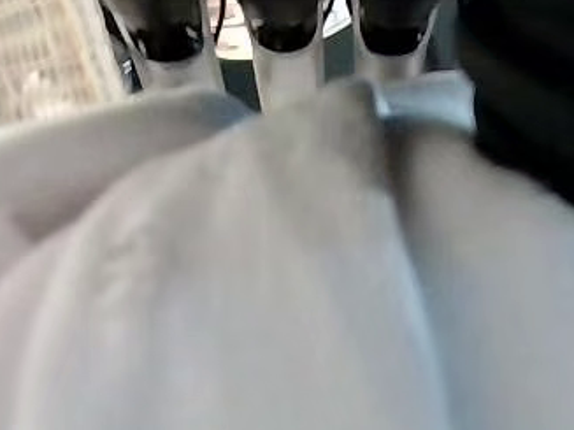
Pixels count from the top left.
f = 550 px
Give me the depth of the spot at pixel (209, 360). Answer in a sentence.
By my estimate, the spot at pixel (209, 360) is 86 millimeters from the camera.
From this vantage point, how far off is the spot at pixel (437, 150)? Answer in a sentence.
Along the camera's viewing axis, the spot at pixel (437, 150) is 90 millimeters out.
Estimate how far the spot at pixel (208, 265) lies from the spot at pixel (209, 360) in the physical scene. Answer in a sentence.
As the crow flies, the spot at pixel (209, 360) to the spot at pixel (208, 265) is 16 millimeters.
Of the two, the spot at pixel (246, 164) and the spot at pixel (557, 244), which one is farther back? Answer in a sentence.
In terms of distance to the camera, between the spot at pixel (246, 164) and the spot at pixel (557, 244) the larger belongs to the spot at pixel (246, 164).
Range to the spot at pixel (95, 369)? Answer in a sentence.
Relative to the camera, the spot at pixel (95, 369) sits at a depth of 88 millimeters.
